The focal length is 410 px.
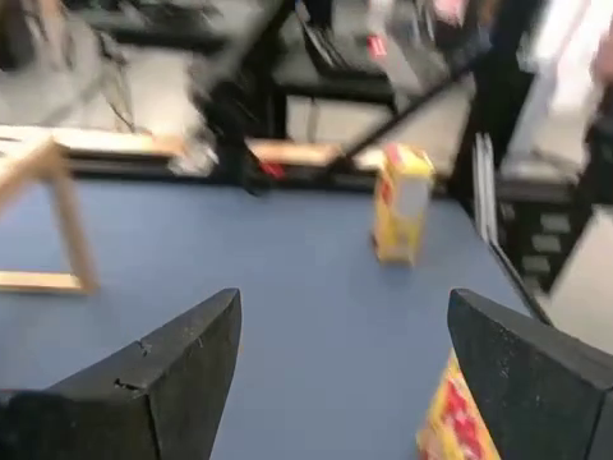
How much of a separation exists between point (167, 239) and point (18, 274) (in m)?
0.158

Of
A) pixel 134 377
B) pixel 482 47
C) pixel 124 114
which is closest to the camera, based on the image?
pixel 134 377

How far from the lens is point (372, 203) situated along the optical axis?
2.074 feet

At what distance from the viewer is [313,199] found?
625mm

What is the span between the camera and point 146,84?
3.268 metres

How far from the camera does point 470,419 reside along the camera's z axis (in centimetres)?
24.5

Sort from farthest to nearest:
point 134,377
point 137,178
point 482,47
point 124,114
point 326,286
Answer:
point 124,114 > point 137,178 > point 482,47 > point 326,286 > point 134,377

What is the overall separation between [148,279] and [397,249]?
29.1cm

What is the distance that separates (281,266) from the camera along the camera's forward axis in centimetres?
49.3

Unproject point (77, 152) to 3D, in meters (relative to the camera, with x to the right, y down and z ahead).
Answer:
(-0.362, -0.122, 0.652)

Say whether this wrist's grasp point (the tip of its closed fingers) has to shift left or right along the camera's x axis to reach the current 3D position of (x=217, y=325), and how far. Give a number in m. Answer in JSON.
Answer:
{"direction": "left", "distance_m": 0.029}

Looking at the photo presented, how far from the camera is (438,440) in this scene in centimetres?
28.7

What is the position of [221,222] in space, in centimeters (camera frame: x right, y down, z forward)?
(-11.4, -0.9, 55.6)

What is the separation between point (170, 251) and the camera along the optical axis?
1.632 ft

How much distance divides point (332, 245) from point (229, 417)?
0.260m

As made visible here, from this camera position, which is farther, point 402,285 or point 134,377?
point 402,285

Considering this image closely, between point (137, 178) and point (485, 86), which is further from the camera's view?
point (137, 178)

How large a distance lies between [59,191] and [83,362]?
0.495ft

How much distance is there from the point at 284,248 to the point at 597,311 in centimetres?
167.4

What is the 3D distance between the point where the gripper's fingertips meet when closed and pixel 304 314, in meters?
0.328

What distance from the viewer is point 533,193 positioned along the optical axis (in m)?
0.664

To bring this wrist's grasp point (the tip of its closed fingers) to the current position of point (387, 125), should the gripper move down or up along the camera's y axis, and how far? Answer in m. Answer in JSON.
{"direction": "up", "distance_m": 0.170}

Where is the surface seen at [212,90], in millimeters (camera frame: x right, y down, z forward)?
(-123, -183, 544)

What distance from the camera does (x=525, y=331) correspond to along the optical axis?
0.256ft

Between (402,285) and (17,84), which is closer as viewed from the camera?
(402,285)

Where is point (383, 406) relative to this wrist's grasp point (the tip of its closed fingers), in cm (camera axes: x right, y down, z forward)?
(5.5, 13.0, 23.9)

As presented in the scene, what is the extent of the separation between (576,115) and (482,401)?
4.435m
